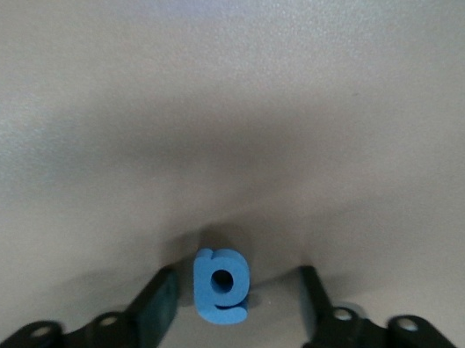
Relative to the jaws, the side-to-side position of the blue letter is 0.6 centimetres left.
